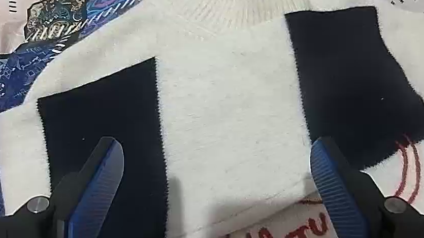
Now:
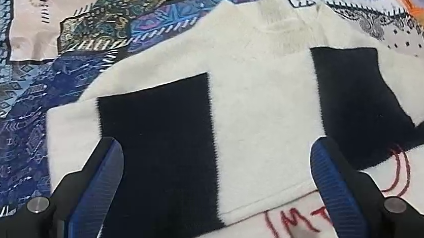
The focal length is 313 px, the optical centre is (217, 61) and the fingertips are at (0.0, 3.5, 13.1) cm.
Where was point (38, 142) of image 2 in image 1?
out of view
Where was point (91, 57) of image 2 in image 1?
[43, 47]
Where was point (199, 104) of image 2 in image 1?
[146, 98]
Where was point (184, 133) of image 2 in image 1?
[129, 136]
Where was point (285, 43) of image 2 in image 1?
[254, 9]
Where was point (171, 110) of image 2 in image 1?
[114, 108]
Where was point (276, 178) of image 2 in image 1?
[245, 190]
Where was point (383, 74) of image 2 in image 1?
[385, 40]
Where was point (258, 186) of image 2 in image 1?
[221, 201]
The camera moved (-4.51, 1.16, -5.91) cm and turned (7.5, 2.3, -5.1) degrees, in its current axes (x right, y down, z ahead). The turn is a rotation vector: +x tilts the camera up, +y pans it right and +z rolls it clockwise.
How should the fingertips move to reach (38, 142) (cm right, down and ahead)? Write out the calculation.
Same point in image 1: out of view, so can't triangulate
Depth ≈ 27.3 cm
Right of the camera ≈ -18.2 cm
Down from the camera ≈ 8.2 cm
Offset = (right, down, depth) - fingertips = (-18.2, 8.2, 27.3) - (0.0, 3.5, 13.1) = (-18.2, 4.7, 14.2) cm
Would closing now pinch that exact spot? no
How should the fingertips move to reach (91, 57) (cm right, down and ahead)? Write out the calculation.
Same point in image 1: (43, 47)
Lens distortion: too large to triangulate
Depth ≈ 33.7 cm
Right of the camera ≈ -14.4 cm
Down from the camera ≈ -0.6 cm
Offset = (right, down, depth) - fingertips = (-14.4, -0.6, 33.7) - (0.0, 3.5, 13.1) = (-14.4, -4.1, 20.6) cm
Would closing now pinch that exact spot? no
